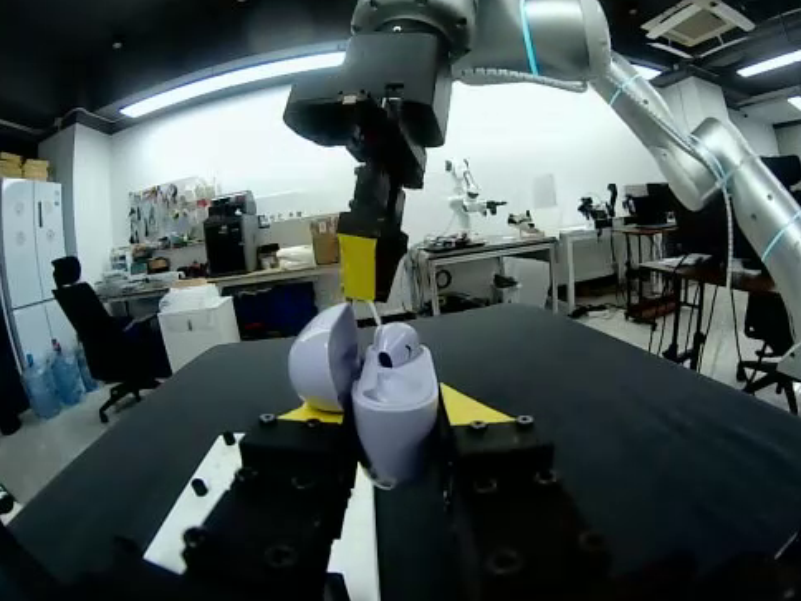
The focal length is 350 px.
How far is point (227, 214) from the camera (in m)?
2.540
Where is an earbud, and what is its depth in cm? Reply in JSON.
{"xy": [398, 345], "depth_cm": 10.4}
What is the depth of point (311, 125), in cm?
21.6
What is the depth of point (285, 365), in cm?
51.6
